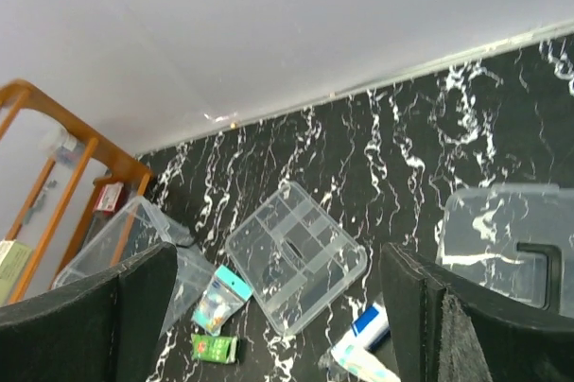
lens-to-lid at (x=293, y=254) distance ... 56 centimetres
